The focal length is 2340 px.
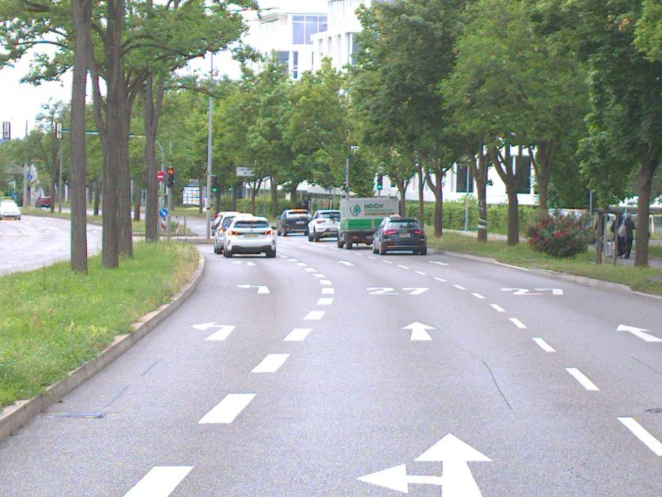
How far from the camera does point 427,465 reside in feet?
49.2

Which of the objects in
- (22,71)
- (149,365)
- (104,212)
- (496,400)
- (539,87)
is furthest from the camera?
(539,87)

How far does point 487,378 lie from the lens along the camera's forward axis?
2303 centimetres

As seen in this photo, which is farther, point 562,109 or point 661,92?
point 562,109

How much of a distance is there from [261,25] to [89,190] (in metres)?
9.56

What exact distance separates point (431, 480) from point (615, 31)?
3956cm

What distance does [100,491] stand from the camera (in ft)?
44.3

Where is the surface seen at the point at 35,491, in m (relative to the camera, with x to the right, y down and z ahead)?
(-1.71, 1.40, 13.57)

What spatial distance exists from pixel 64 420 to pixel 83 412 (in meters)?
0.77

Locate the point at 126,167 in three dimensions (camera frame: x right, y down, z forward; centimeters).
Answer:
(-470, -186, 5401)

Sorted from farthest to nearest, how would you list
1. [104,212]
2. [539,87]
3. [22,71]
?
[539,87]
[22,71]
[104,212]

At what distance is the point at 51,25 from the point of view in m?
61.1

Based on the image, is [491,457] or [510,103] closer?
[491,457]

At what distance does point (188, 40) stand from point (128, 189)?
12.2 ft

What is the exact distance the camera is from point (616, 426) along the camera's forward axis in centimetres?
1786

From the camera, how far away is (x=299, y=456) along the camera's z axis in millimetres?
15486

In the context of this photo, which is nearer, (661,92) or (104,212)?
(104,212)

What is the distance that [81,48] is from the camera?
54.6m

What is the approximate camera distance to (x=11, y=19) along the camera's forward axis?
60.0m

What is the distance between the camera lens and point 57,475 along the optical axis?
1444 centimetres

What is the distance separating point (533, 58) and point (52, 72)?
1861cm

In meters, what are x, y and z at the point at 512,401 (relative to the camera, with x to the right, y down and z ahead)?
(1.56, 1.31, 20.18)

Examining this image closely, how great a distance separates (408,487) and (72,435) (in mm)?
3915
